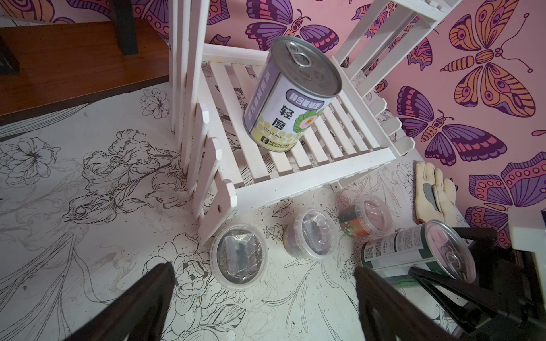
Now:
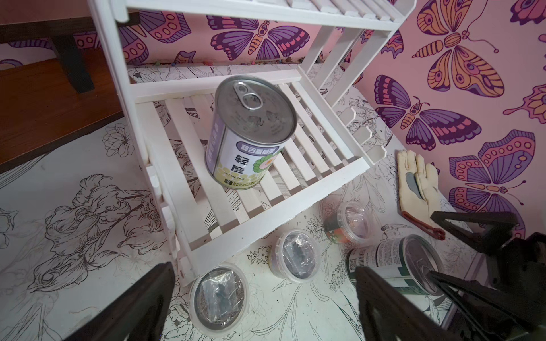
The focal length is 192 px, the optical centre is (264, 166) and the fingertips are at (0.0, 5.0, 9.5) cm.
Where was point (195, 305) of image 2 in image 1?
[216, 256]
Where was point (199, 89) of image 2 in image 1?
[241, 58]
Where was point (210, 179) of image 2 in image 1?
[246, 136]
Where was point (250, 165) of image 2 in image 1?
[293, 120]
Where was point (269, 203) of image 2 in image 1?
[298, 169]
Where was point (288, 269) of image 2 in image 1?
[306, 243]
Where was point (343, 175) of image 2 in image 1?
[370, 159]
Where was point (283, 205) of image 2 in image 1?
[312, 172]
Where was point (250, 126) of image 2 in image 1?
[301, 78]
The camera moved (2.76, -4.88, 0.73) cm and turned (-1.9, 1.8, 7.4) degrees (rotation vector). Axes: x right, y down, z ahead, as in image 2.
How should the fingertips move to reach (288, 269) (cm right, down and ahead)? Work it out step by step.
Same point in image 1: (306, 243)
Lens distortion: small
Corrected for the turn = (306, 243) rotated by (1.9, -1.8, -7.4) degrees = (308, 230)
Shift in y = 230 - 269 = -39 px
Pixels from centre = 230 - 166 = 64 px
Depth = (focal length * move down - pixels from centre * move ahead) / shift = (192 * (-4.88) - 64 * 0.73) / (-39) = (-936.96 - 46.72) / (-39) = -983.68 / (-39) = 25.2 cm
Right of the camera: about 3.2 cm
Down from the camera: about 12.7 cm
Offset = (right, down, depth) - fingertips = (3.2, 12.7, 25.2) - (0.0, 5.0, 9.5) = (3.2, 7.7, 15.7) cm
Is that point where the fingertips would close? no
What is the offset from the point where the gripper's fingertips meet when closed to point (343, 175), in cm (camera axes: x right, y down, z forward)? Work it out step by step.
Same point in image 1: (370, 159)
Lens distortion: small
Corrected for the turn = (370, 159) rotated by (1.9, -1.8, -7.4) degrees = (360, 140)
Shift in y = 140 - 175 = -35 px
Pixels from centre = 140 - 166 = -26 px
Depth = (focal length * move down - pixels from centre * move ahead) / shift = (192 * (-4.88) - (-26) * 0.73) / (-35) = (-936.96 - (-18.98)) / (-35) = -917.98 / (-35) = 26.2 cm
Right of the camera = (x - centre x) * depth / focal length = (343 - 264) * 26.2 / 192 = 10.8 cm
Down from the camera = (y - centre y) * depth / focal length = (175 - 166) * 26.2 / 192 = 1.2 cm
Offset = (right, down, depth) - fingertips = (10.8, 1.2, 26.2) - (0.0, 5.0, 9.5) = (10.8, -3.8, 16.7) cm
Is that point where the fingertips would close? no
